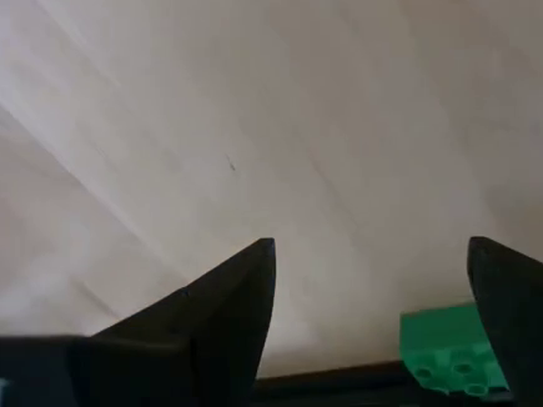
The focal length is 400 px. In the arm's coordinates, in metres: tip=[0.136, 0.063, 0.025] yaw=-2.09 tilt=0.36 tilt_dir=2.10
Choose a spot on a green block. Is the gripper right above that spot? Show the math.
Green block: pixel (445, 345)
Where the gripper would land: (379, 185)
Gap right in the picture ≈ 0.031 m
Gap up in the picture ≈ -0.060 m
Picture right, in the arm's axes = (cos(yaw), sin(yaw)) = (cos(-2.09), sin(-2.09)) = (-0.496, -0.868)
Picture up, in the arm's axes = (-sin(yaw), cos(yaw)) = (0.868, -0.496)
Move = gap right × picture right + gap up × picture up = 0.031 × (-0.496, -0.868) + (-0.060) × (0.868, -0.496) = (-0.067, 0.003) m
Goal = tip + move = (0.136, 0.063) + (-0.067, 0.003) = (0.069, 0.066) m
Length of the move = √((-0.067)² + 0.003²) = 0.067 m
Lined up (within 0.02 m)? 0.067 ≥ 0.02, so no
